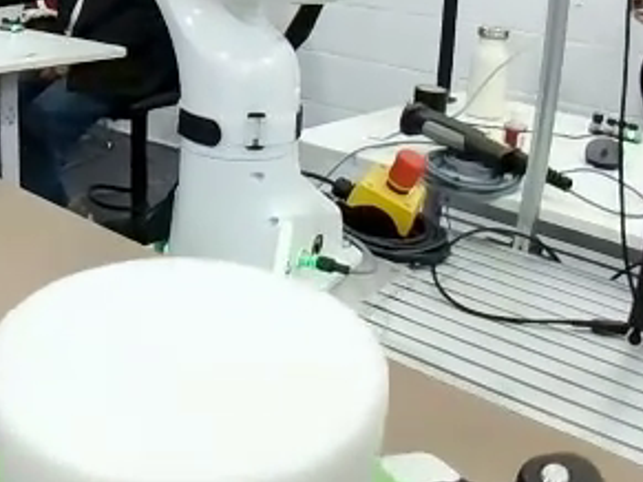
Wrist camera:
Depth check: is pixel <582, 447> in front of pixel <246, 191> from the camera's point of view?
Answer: Yes.
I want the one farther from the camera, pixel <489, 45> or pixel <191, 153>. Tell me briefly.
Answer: Pixel <489, 45>, I'd say.
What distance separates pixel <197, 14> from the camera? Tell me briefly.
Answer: About 67.2 cm.
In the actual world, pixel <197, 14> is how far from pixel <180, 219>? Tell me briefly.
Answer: Close to 19.4 cm.
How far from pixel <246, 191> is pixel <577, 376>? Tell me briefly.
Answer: Close to 34.2 cm.
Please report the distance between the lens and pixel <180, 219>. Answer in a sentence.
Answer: It's about 74.4 cm away.
